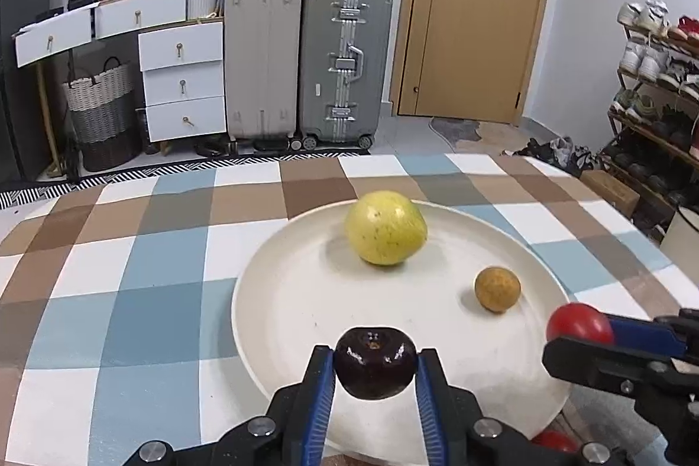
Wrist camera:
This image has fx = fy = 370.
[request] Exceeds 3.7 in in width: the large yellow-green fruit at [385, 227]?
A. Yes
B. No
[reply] B
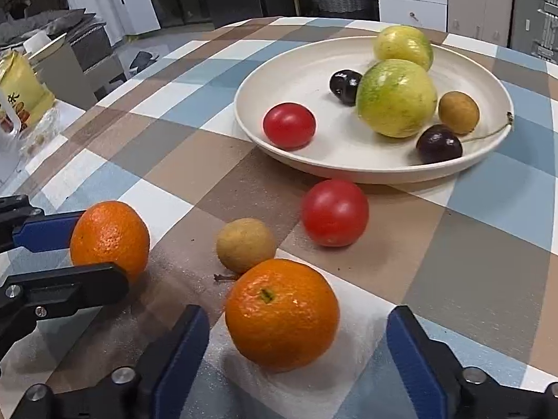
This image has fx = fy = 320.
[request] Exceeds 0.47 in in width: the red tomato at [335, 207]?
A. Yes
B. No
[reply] A
